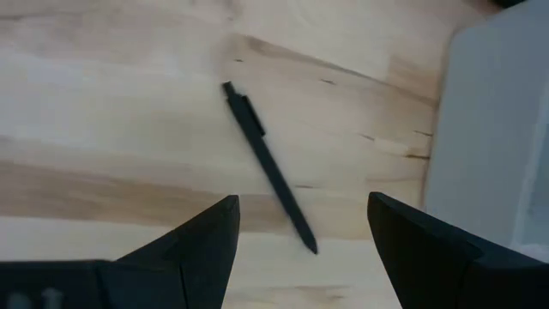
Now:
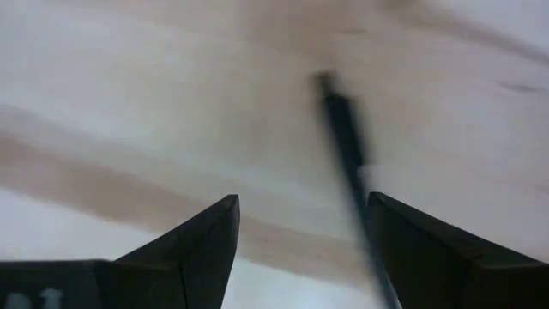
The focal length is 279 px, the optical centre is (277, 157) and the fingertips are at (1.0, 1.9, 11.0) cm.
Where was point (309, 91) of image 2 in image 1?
[219, 95]
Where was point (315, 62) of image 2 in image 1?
[217, 79]
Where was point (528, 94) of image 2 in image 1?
[335, 85]
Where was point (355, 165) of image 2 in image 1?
[260, 136]
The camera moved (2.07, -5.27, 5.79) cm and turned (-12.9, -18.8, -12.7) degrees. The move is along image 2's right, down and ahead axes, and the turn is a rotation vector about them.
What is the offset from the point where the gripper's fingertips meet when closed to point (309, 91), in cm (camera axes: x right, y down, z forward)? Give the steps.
Same point in image 1: (219, 95)
Lens distortion: small
Corrected for the turn = (219, 95) rotated by (12.9, 18.8, 12.7) degrees = (334, 23)
Shift in y = 23 − 91 = -68 px
Pixels from centre = 23 − 157 = -134 px
Depth = (focal length × move down − pixels from centre × move ahead) / shift = (279 × (-5.27) − (-134) × 5.79) / (-68) = (-1470.33 − (-775.86)) / (-68) = -694.47 / (-68) = 10.2 cm
Right of the camera = (x − centre x) × depth / focal length = (309 − 277) × 10.2 / 279 = 1.2 cm
Down from the camera = (y − centre y) × depth / focal length = (91 − 157) × 10.2 / 279 = -2.4 cm
From the fingertips = (right, down, depth) − fingertips = (1.2, -2.4, 10.2) − (1.0, 1.9, 11.0) = (0.2, -4.3, -0.8) cm
Would the fingertips close on that exact spot? no
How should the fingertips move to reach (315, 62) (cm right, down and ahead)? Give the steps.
Same point in image 1: (217, 79)
Lens distortion: small
Corrected for the turn = (217, 79) rotated by (12.9, 18.8, 12.7) degrees = (336, 4)
Shift in y = 4 − 62 = -58 px
Pixels from centre = 4 − 157 = -153 px
Depth = (focal length × move down − pixels from centre × move ahead) / shift = (279 × (-5.27) − (-153) × 5.79) / (-58) = (-1470.33 − (-885.87)) / (-58) = -584.46 / (-58) = 10.1 cm
Right of the camera = (x − centre x) × depth / focal length = (315 − 277) × 10.1 / 279 = 1.4 cm
Down from the camera = (y − centre y) × depth / focal length = (62 − 157) × 10.1 / 279 = -3.4 cm
From the fingertips = (right, down, depth) − fingertips = (1.4, -3.4, 10.1) − (1.0, 1.9, 11.0) = (0.4, -5.3, -0.9) cm
Would the fingertips close on that exact spot? no
